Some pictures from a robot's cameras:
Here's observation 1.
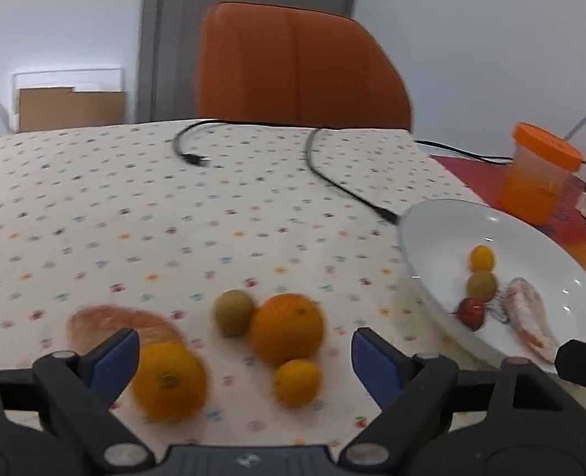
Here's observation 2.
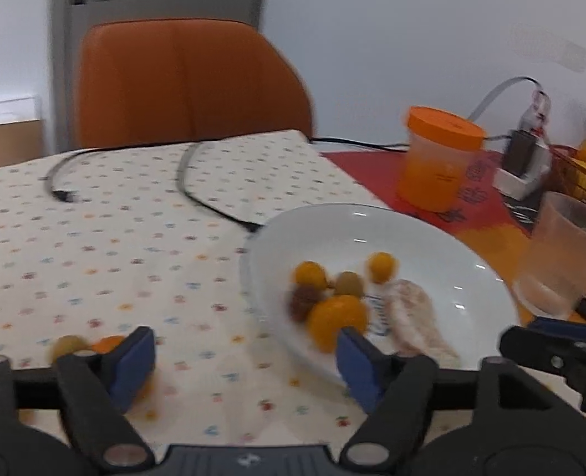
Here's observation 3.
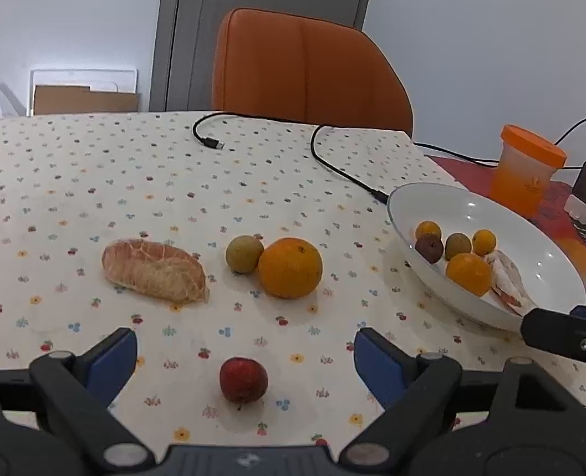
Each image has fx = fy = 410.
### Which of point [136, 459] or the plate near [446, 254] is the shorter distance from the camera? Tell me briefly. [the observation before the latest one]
It's point [136, 459].

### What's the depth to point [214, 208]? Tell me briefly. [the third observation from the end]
It's roughly 34.6 centimeters from the lens.

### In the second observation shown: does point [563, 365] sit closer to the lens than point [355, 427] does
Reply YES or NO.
YES

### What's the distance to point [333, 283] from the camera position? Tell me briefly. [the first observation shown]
Somewhere near 29.7 centimeters.

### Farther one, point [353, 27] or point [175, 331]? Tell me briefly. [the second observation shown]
That would be point [353, 27].

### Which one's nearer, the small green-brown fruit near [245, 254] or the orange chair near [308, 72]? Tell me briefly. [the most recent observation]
Should be the small green-brown fruit.

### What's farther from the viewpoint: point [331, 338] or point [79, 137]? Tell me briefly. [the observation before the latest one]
Looks like point [79, 137].

